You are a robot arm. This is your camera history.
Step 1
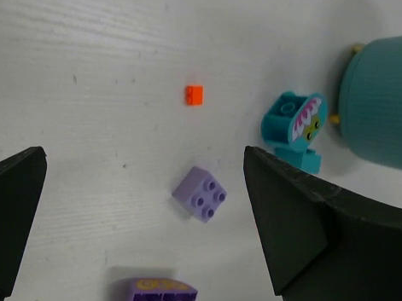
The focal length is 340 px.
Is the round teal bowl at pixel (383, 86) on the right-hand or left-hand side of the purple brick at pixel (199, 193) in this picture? right
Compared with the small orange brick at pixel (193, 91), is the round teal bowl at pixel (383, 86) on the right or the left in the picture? right
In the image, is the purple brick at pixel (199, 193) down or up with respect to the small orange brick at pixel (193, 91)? down
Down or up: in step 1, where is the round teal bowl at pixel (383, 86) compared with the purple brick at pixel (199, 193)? up
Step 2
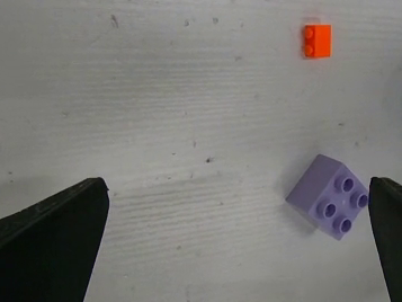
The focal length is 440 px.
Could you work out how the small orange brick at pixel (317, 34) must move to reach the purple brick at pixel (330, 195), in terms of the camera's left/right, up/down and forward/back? right 0.3 inches, down 3.1 inches, forward 0.4 inches
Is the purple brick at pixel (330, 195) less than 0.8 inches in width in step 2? nope
